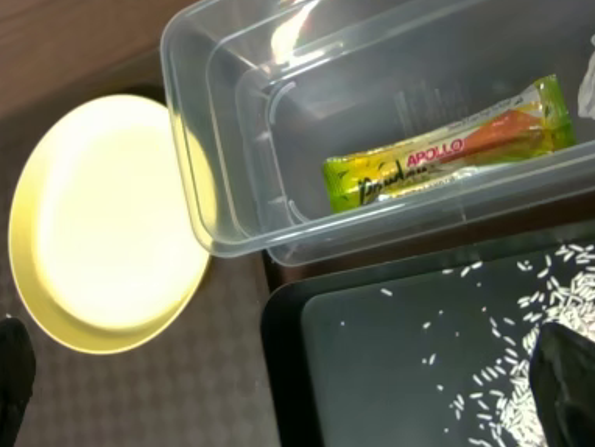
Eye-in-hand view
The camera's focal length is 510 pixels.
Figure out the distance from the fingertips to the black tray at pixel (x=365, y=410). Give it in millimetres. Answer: 227
